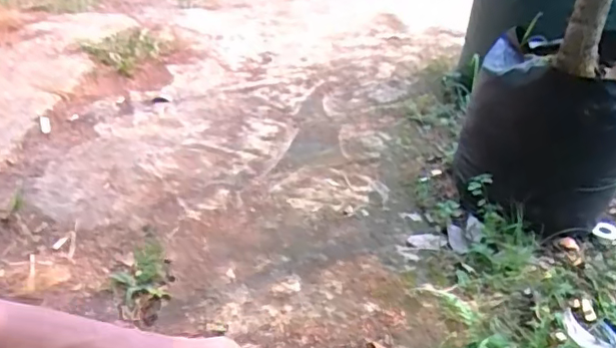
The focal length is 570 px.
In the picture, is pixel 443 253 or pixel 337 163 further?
pixel 337 163

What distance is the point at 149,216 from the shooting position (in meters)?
1.04

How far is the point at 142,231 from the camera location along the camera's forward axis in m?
1.00

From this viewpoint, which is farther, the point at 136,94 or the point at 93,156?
the point at 136,94

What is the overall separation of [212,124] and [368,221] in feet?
1.75

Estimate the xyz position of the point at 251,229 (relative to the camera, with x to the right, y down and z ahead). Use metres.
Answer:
(-0.101, 0.099, 1.021)

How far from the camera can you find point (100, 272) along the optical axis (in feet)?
2.99

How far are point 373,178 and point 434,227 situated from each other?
0.18m

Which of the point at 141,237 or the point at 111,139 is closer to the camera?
the point at 141,237

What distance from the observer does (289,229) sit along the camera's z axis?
1.02m

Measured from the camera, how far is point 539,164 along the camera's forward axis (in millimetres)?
1052

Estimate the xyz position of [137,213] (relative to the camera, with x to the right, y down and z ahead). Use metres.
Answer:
(-0.313, 0.072, 1.044)

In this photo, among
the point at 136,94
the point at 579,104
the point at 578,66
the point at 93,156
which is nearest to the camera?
the point at 579,104

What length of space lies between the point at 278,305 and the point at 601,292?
55.8 centimetres

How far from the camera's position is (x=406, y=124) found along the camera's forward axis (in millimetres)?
1507

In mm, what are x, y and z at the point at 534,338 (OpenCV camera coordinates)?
(338, 246, 841)

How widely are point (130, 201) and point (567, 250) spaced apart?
2.743 ft

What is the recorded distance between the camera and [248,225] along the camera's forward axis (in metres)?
1.03

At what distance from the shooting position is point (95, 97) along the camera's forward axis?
1.49 meters

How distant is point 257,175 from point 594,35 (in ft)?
2.29

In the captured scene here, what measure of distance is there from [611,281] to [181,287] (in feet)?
2.45

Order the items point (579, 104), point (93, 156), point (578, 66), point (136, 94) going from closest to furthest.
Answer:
point (579, 104) < point (578, 66) < point (93, 156) < point (136, 94)

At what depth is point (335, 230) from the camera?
101.7cm
